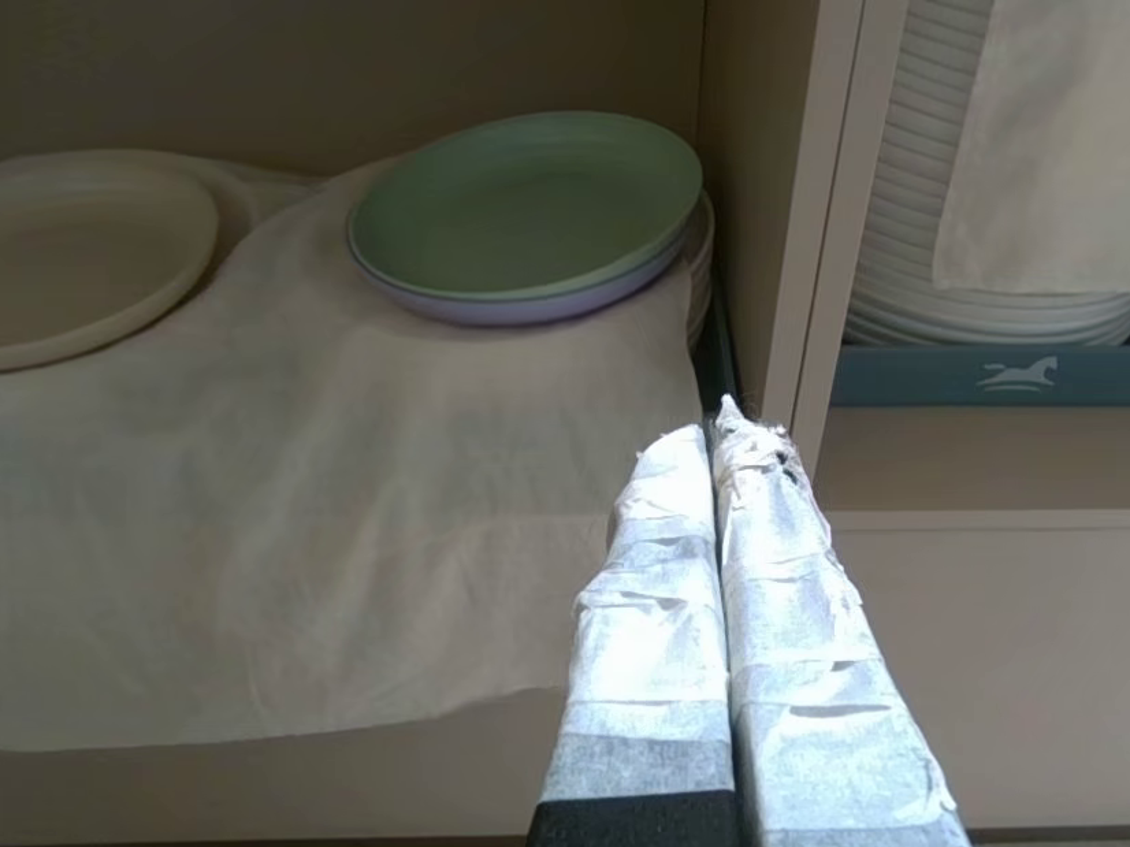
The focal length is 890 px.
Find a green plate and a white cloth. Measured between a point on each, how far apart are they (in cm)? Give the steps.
Green plate: pixel (541, 203), depth ≈ 48.7 cm
White cloth: pixel (225, 531), depth ≈ 44.9 cm
Difference across the image ≈ 23.9 cm
Depth difference = 48.7 − 44.9 = 3.8 cm
Total distance = √(difference across the image² + depth difference²) = √(23.9² + 3.8²) = 24.2 cm
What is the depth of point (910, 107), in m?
0.388
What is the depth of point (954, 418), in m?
0.506
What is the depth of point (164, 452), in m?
0.433
